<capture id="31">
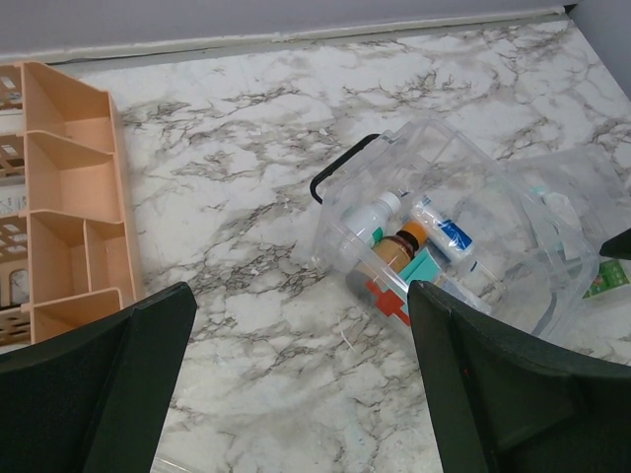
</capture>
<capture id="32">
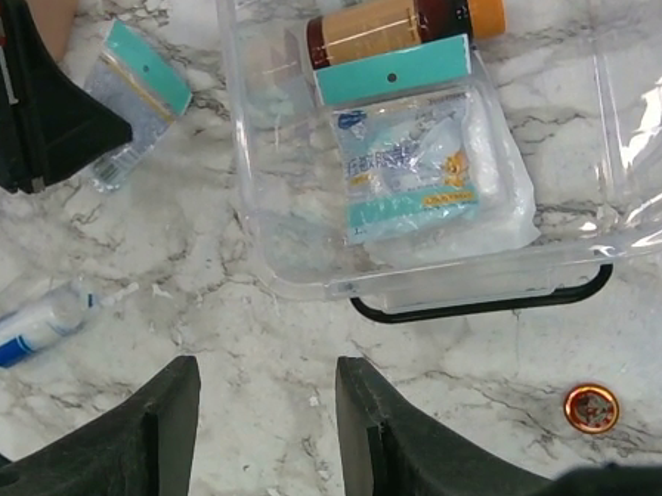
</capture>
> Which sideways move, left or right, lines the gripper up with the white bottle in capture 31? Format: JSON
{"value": "right"}
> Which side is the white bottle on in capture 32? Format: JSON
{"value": "left"}
